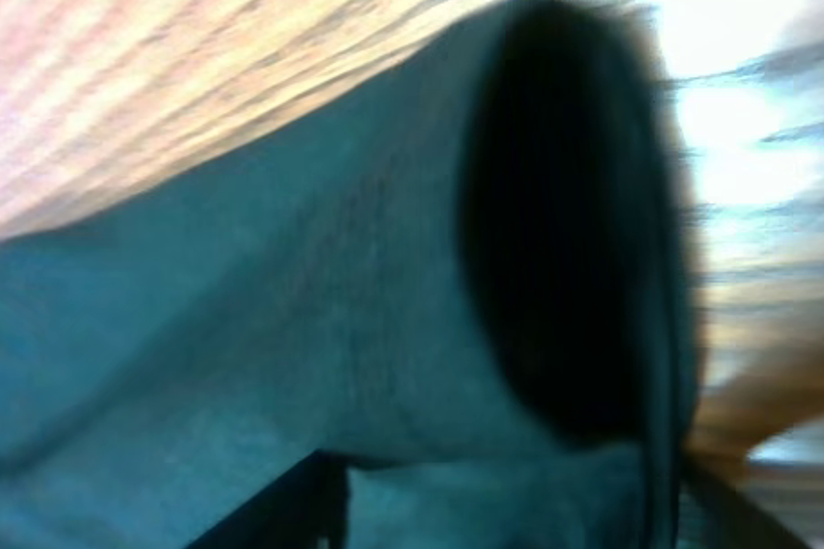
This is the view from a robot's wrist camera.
What forward distance along the tool axis separates the fingertips from the cloth near (400, 287), in centimetres? Tell me briefly. Answer: Around 2.1 centimetres forward.
What left-right and up-down translation of the end effector aligns it with the cloth near (400, 287), leaving depth alone, in centimetres? Answer in a sentence. Answer: Jog 1.8 centimetres left and 2.4 centimetres up.
